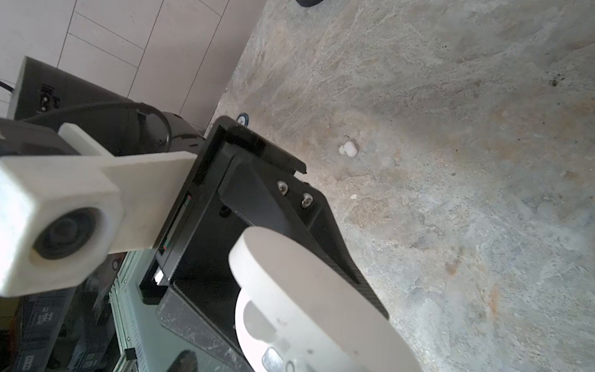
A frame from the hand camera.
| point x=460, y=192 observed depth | 13.5 inches |
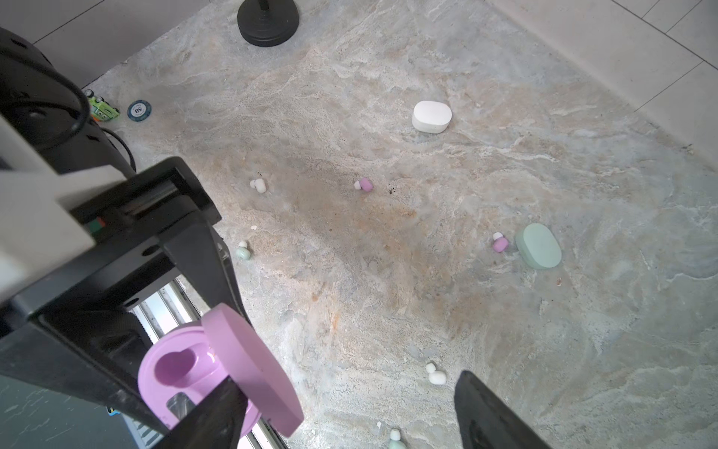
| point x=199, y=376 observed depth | 4.5 inches |
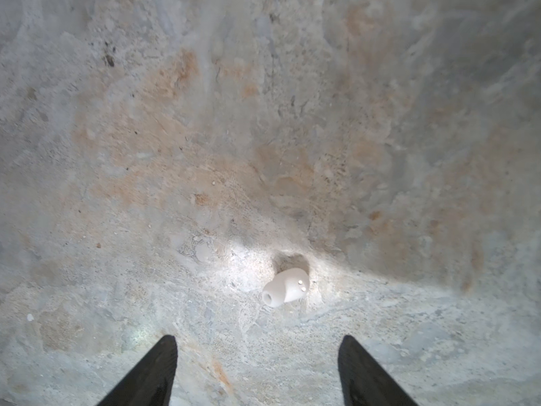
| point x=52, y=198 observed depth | 5.9 inches |
